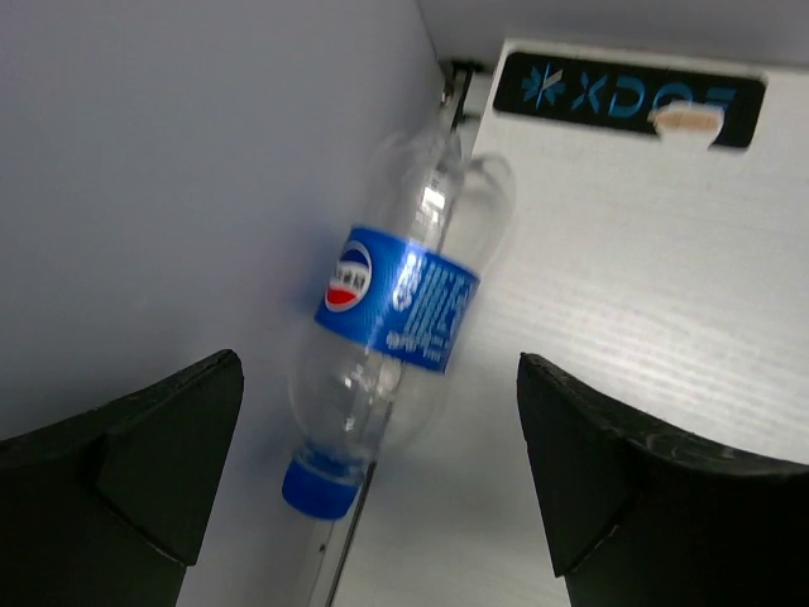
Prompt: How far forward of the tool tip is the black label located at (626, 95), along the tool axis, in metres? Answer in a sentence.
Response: Measured along the approach axis, the fingertips are short of the black label located at (626, 95) by 0.129 m.

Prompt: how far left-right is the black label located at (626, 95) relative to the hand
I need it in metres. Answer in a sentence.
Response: The off-center distance of the black label located at (626, 95) from the gripper centerline is 0.106 m to the right.

